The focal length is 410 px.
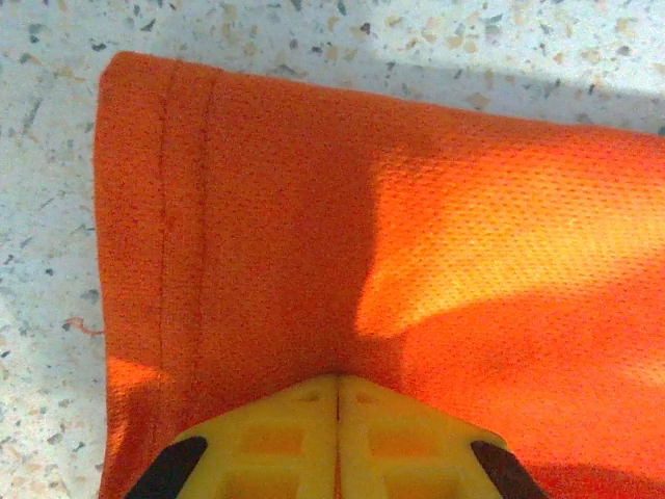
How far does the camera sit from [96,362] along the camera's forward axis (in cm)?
9.2

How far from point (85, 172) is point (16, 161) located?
0.01m

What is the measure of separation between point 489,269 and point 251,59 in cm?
6.4

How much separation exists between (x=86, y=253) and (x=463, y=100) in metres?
0.09

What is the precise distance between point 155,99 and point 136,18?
0.02m

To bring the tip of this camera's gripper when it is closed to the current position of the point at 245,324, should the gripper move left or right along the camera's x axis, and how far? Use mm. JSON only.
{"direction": "left", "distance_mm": 19}

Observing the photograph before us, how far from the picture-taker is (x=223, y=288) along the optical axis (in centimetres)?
8.1

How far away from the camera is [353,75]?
82 millimetres

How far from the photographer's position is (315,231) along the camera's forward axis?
0.258 feet

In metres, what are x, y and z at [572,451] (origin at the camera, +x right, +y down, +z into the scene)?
(0.056, 0.048, 0.094)

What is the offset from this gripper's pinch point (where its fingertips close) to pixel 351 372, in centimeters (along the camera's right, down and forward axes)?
(0.3, -0.7, -0.5)

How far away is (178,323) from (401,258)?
0.154ft

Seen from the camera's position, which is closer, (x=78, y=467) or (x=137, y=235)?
(x=137, y=235)

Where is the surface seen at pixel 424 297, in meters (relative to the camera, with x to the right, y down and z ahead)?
(0.019, 0.010, 0.082)

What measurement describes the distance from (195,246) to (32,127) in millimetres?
43

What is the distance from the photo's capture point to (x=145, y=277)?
7.9cm

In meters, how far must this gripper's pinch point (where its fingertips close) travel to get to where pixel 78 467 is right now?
0.07

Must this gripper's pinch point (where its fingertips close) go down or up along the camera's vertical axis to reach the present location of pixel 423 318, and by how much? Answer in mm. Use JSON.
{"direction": "up", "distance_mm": 20}

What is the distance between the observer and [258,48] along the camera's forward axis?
81 millimetres

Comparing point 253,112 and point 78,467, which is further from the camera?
point 78,467

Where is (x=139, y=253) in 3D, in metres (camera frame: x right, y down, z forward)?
(-0.037, 0.001, 0.078)

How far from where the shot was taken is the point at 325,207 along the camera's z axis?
7.7 centimetres

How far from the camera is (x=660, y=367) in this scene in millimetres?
87

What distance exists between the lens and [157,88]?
7.2 cm
